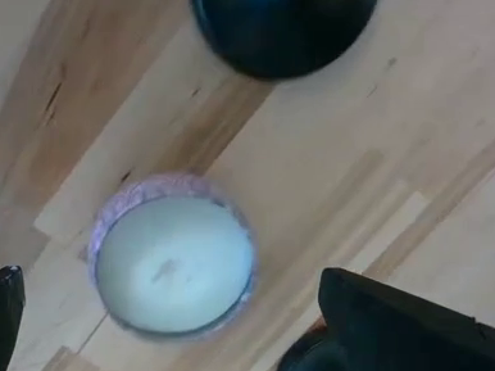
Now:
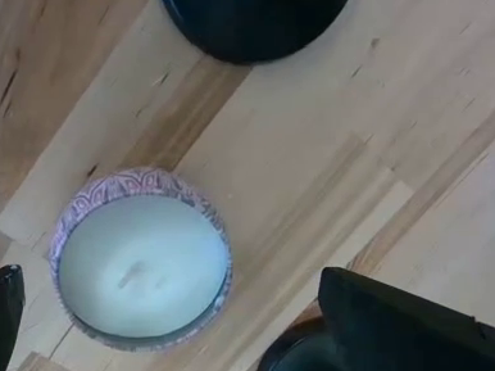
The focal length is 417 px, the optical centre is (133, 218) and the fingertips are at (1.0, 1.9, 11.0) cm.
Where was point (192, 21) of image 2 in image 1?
[224, 41]
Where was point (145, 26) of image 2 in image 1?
[180, 45]
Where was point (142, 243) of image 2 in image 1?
[175, 241]
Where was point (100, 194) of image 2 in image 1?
[138, 194]
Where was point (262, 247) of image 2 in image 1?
[286, 248]
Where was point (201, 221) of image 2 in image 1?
[230, 222]
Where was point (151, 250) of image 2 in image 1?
[182, 248]
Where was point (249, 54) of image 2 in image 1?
[273, 72]
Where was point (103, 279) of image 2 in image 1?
[137, 274]
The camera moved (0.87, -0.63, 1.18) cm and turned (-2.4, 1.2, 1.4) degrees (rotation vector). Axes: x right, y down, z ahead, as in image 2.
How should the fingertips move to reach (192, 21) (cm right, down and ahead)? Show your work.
In image 1: (224, 41)
Lens distortion: small
Corrected for the turn = (224, 41) rotated by (2.4, -1.2, -1.4) degrees = (212, 19)
Disparity in x = 212 - 192 = 20 px
Pixels from centre = 212 - 133 = 79 px
Depth = (focal length * move right - pixels from centre * move ahead) / disparity = (417 * 0.87 - 79 * 1.18) / 20 = (362.79 - 93.22) / 20 = 269.57 / 20 = 13.5 cm
Right of the camera = (x - centre x) * depth / focal length = (192 - 133) * 13.5 / 417 = 1.9 cm
Down from the camera = (y - centre y) * depth / focal length = (21 - 218) * 13.5 / 417 = -6.4 cm
From the fingertips = (right, down, depth) - fingertips = (1.9, -6.4, 13.5) - (1.0, 1.9, 11.0) = (0.9, -8.3, 2.5) cm
Between the fingers? no
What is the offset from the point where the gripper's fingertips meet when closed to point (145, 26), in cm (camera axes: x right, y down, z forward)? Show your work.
In image 1: (180, 45)
Lens distortion: small
Corrected for the turn = (180, 45) rotated by (2.4, -1.2, -1.4) degrees = (167, 24)
Disparity in x = 167 - 145 = 22 px
Pixels from centre = 167 - 133 = 34 px
Depth = (focal length * move right - pixels from centre * move ahead) / disparity = (417 * 0.87 - 34 * 1.18) / 22 = (362.79 - 40.12) / 22 = 322.67 / 22 = 14.7 cm
Right of the camera = (x - centre x) * depth / focal length = (145 - 133) * 14.7 / 417 = 0.4 cm
Down from the camera = (y - centre y) * depth / focal length = (26 - 218) * 14.7 / 417 = -6.8 cm
From the fingertips = (right, down, depth) - fingertips = (0.4, -6.8, 14.7) - (1.0, 1.9, 11.0) = (-0.6, -8.7, 3.7) cm
Between the fingers? no
